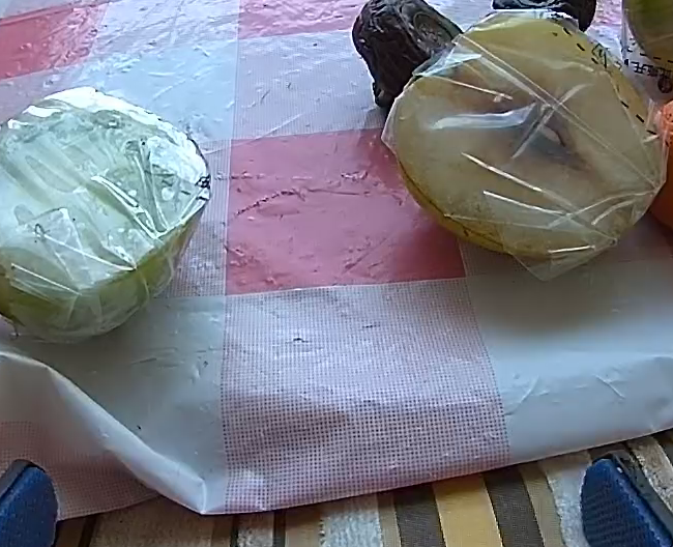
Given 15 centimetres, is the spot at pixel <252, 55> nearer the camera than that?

No

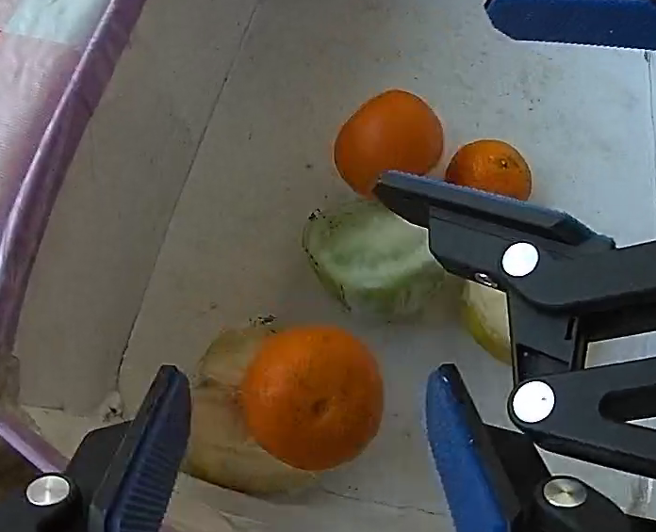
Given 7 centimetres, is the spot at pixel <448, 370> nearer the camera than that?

No

